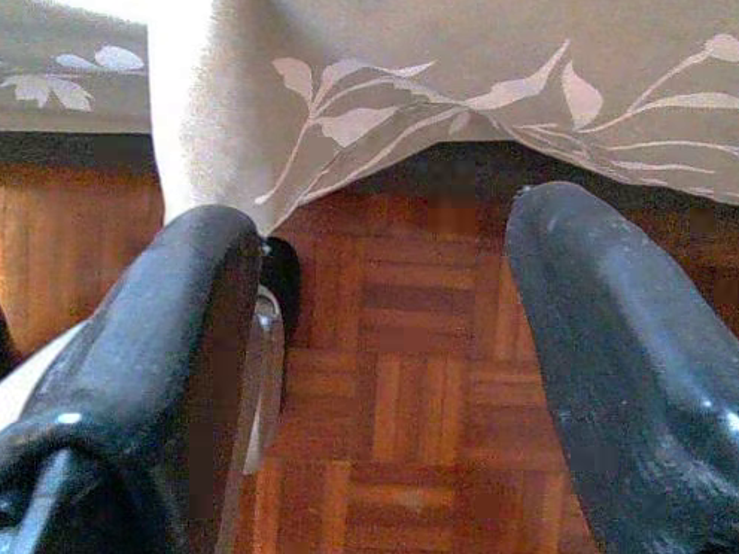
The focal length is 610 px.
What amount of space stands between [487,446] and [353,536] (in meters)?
0.19

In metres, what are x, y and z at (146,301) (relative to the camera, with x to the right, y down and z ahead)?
(-0.025, 0.003, 0.066)

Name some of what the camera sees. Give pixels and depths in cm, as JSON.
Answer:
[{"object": "parquet floor", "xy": [397, 392], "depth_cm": 67.8}]

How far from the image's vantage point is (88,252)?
25.27 inches

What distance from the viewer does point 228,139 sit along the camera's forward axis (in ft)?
0.59

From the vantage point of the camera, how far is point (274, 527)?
0.68 metres

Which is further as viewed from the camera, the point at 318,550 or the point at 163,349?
the point at 318,550

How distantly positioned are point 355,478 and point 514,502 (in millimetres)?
194

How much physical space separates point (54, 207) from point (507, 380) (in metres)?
0.54

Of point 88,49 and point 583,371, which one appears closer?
point 583,371

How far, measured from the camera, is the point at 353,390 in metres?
0.68

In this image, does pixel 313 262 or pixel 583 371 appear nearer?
pixel 583 371

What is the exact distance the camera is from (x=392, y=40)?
0.18 m

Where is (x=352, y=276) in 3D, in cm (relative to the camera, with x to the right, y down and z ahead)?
(-1.8, 0.0, 66.5)

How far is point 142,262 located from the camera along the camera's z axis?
2.87 inches

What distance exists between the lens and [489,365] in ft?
2.23

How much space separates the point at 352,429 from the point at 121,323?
0.64 m

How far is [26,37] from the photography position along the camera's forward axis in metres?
0.23
